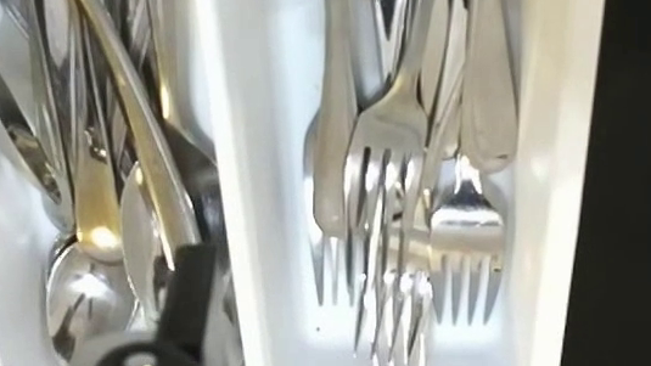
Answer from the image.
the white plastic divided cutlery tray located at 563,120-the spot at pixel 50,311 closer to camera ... The white plastic divided cutlery tray located at 563,120.
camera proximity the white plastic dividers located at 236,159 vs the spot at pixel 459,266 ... The white plastic dividers located at 236,159.
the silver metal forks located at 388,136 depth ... 11.2 inches.
